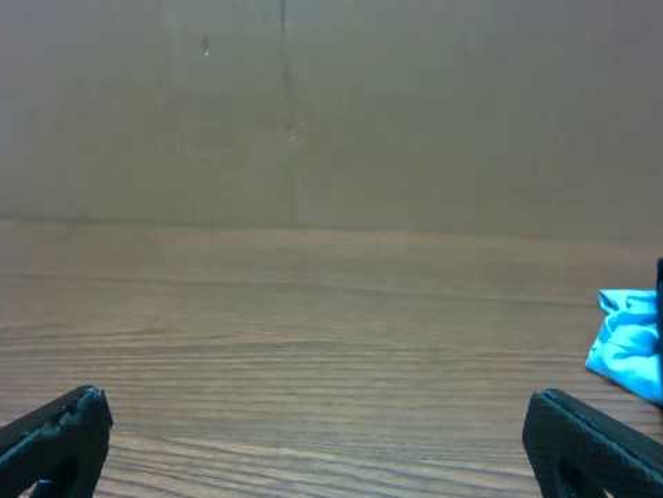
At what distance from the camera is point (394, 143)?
0.58m

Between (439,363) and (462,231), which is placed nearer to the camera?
(439,363)

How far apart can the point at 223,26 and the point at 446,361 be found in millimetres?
460

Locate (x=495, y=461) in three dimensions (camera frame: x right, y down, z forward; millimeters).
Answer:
(108, 140, 299)

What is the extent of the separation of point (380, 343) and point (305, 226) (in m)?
0.28

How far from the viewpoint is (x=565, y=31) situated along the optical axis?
19.86 inches

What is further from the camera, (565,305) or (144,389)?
(565,305)

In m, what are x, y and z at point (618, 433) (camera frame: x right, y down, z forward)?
(0.045, 0.029, 0.071)

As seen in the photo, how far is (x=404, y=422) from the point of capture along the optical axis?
0.33 meters

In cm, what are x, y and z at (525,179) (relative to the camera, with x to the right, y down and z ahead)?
(24.9, -9.0, 58.2)

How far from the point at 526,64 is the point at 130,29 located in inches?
19.07

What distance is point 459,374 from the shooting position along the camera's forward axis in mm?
375

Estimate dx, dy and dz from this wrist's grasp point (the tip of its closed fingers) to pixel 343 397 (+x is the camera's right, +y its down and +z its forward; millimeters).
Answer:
(12, 82, 257)

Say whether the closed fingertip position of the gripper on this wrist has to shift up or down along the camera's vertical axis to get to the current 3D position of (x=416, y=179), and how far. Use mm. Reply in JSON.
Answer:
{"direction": "up", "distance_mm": 127}

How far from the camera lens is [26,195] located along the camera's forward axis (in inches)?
26.59

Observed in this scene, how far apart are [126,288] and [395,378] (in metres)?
0.32

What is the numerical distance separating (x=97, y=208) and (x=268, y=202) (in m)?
0.27

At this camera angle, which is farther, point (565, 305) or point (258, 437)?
point (565, 305)

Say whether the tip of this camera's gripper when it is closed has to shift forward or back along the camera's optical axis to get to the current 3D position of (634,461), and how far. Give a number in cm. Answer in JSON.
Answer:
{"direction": "back", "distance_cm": 2.9}

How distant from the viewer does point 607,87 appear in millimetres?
524

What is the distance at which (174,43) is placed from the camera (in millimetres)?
553

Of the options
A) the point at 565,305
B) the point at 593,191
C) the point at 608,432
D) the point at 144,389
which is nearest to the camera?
the point at 608,432

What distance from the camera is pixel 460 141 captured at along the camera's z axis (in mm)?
571

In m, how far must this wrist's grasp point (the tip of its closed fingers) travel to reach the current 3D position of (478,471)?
0.25

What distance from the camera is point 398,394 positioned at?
35.3 centimetres

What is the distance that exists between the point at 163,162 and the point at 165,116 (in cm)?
6.5

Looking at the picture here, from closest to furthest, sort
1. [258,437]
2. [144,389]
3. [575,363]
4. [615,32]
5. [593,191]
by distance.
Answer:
[258,437]
[144,389]
[575,363]
[615,32]
[593,191]
